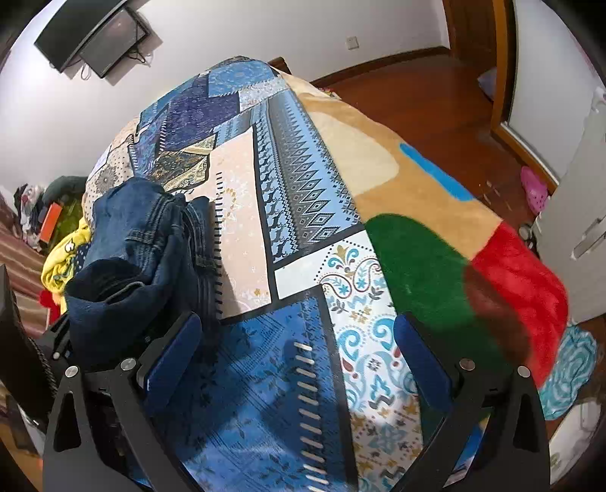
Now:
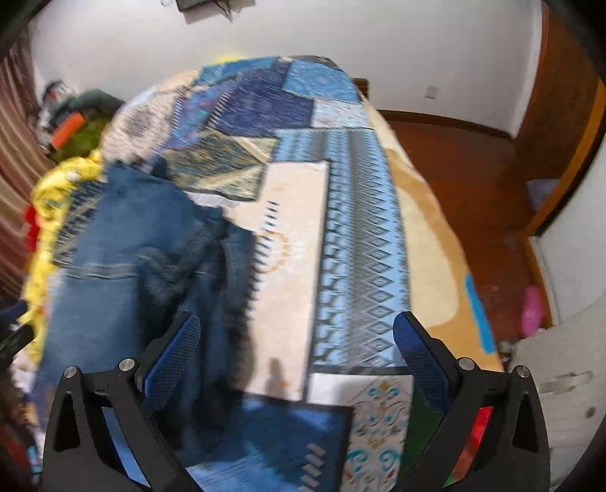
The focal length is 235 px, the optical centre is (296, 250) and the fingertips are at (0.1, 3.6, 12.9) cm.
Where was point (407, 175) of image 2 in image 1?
[319, 101]
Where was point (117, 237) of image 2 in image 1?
[111, 243]
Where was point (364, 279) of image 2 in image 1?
[294, 180]
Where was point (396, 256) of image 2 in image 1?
[317, 153]
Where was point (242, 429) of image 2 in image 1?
[232, 352]
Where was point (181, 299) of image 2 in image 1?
[161, 254]
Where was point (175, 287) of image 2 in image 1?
[154, 247]
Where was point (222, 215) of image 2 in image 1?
[183, 198]
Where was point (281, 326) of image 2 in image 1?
[242, 249]
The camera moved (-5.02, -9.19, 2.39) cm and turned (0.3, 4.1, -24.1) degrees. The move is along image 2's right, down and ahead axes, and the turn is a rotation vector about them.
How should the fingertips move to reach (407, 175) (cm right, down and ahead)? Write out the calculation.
Match in image 1: (319, 101)
Lens distortion: too large to triangulate
Depth ≈ 28.4 cm
Right of the camera ≈ 15.2 cm
Down from the camera ≈ -10.4 cm
From the fingertips = (right, down, depth) - fingertips = (15.2, -10.4, 28.4) - (0.1, 3.6, 12.9) = (15.1, -14.0, 15.5) cm
Would closing now pinch that exact spot? no
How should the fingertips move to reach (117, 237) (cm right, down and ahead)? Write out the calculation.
Match in image 1: (111, 243)
Lens distortion: too large to triangulate
Depth ≈ 18.5 cm
Right of the camera ≈ -17.9 cm
Down from the camera ≈ -1.3 cm
From the fingertips = (right, down, depth) - fingertips = (-17.9, -1.3, 18.5) - (0.1, 3.6, 12.9) = (-18.0, -4.9, 5.6) cm
Would closing now pinch that exact spot? no
